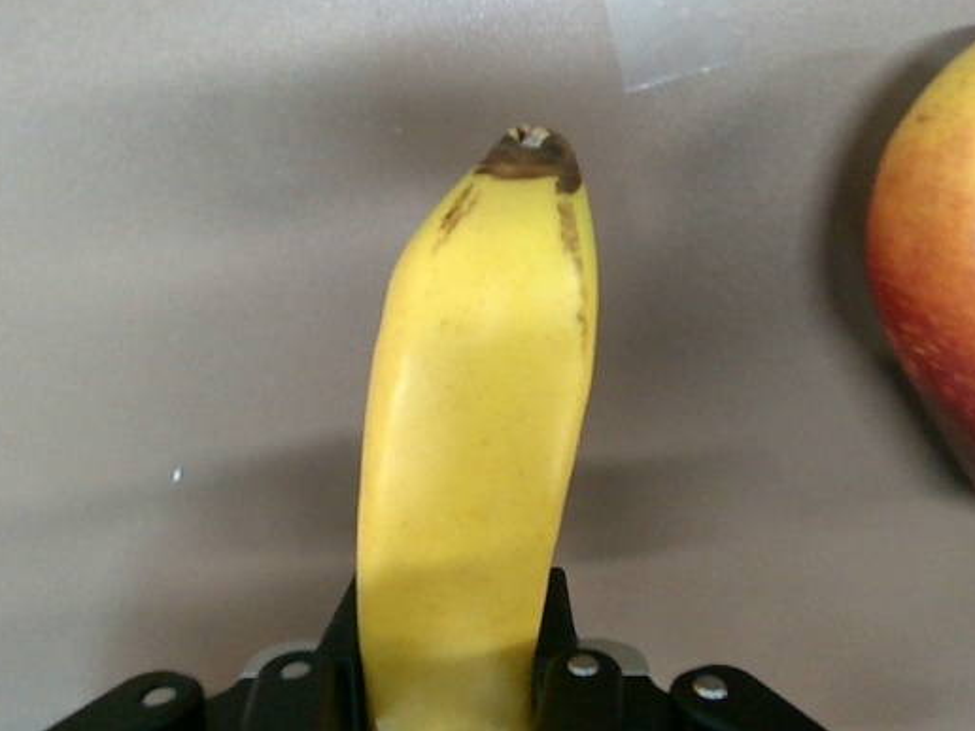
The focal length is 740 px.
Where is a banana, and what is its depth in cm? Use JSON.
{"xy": [482, 371], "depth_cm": 11.1}
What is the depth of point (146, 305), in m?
0.172
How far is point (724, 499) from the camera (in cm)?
19.4
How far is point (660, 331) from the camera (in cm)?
17.6
